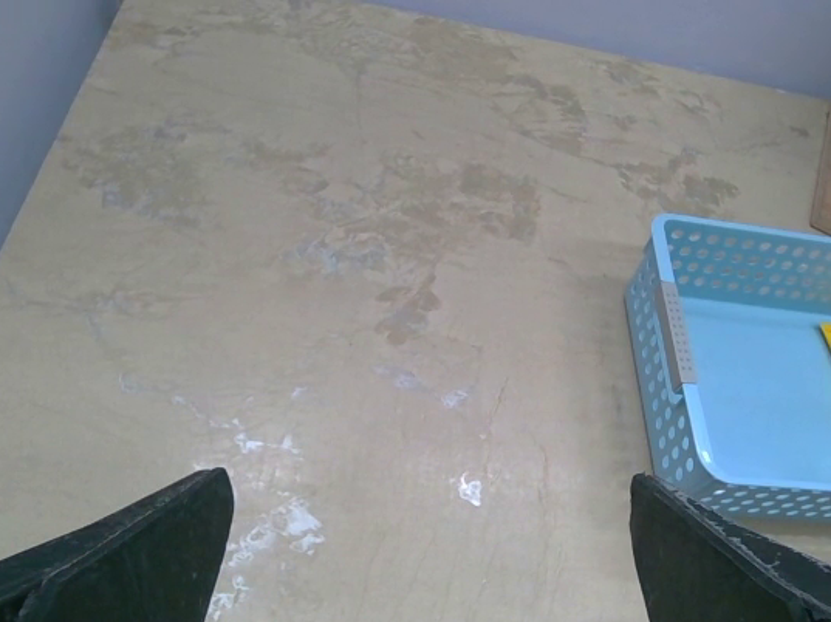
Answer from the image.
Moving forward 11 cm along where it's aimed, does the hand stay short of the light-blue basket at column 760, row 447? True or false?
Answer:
True.
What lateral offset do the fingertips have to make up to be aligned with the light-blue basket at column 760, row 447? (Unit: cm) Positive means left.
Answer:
-23.3
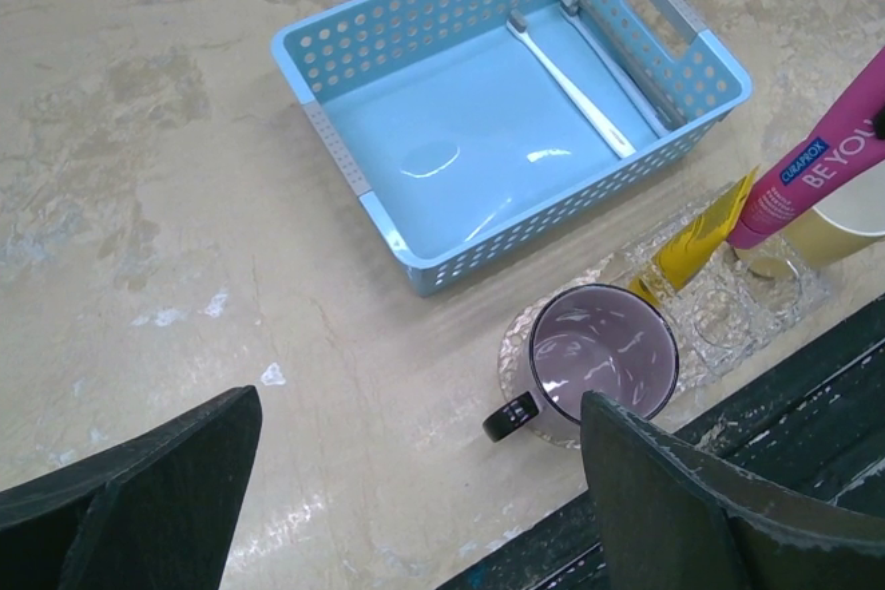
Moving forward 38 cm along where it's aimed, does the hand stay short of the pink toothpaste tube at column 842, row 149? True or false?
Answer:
False.
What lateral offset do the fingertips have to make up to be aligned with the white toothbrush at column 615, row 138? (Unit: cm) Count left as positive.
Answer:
-14.9
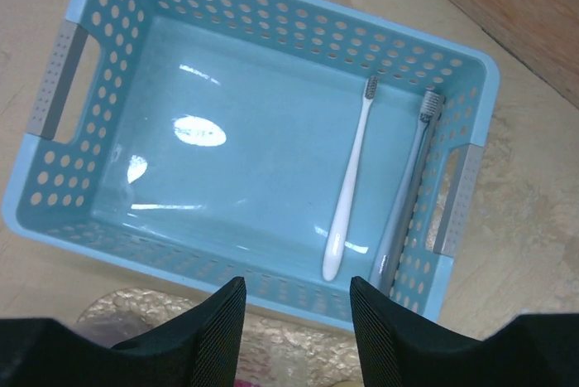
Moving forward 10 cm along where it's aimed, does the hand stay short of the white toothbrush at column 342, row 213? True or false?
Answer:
True.
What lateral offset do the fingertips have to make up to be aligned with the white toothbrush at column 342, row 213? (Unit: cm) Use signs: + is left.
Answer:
-3.8
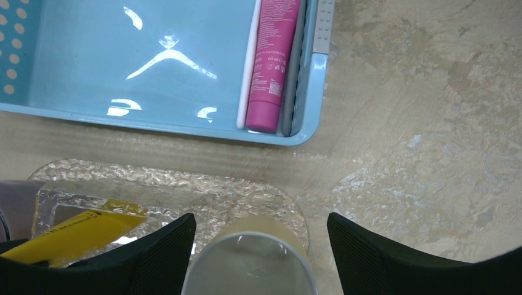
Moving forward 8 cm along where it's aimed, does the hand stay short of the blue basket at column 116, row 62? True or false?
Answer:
True.
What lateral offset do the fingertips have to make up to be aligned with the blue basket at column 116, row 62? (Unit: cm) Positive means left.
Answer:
+14.7
